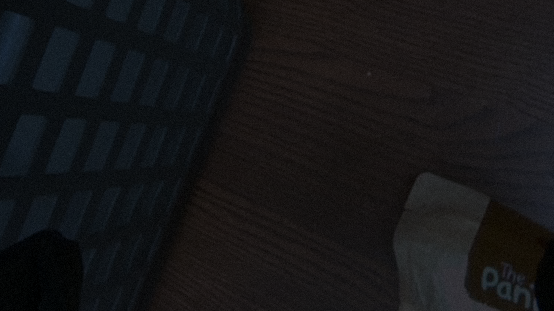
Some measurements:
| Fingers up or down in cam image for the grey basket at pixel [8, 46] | Up. |
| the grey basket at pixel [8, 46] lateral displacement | Left by 10.2 centimetres. |
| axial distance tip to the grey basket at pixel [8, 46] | 8.4 centimetres. |
